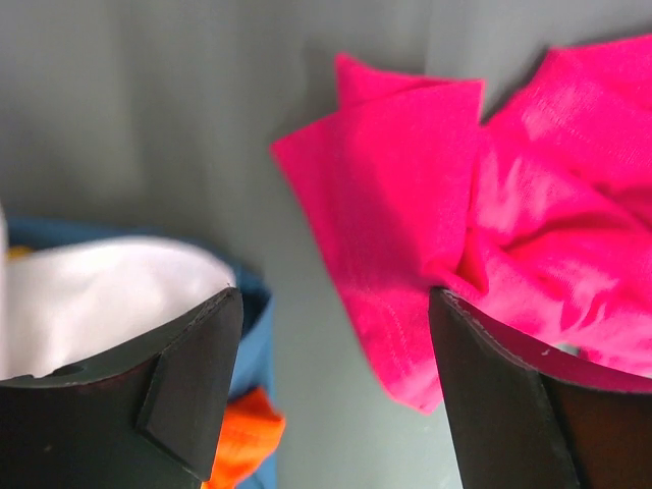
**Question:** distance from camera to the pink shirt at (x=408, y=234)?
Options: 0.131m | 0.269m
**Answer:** 0.131m

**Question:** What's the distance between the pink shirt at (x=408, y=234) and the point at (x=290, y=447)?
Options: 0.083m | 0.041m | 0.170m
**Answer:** 0.170m

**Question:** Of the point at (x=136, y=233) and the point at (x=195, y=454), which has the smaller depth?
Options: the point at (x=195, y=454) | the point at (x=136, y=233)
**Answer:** the point at (x=195, y=454)

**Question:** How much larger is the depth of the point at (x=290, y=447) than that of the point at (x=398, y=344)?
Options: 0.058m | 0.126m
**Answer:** 0.058m

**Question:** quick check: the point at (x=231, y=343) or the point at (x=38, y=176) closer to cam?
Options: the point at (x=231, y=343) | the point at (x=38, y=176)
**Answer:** the point at (x=231, y=343)

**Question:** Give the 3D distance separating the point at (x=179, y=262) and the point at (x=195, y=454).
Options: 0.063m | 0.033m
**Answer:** 0.063m

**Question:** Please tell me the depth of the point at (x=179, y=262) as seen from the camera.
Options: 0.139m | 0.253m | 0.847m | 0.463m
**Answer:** 0.139m

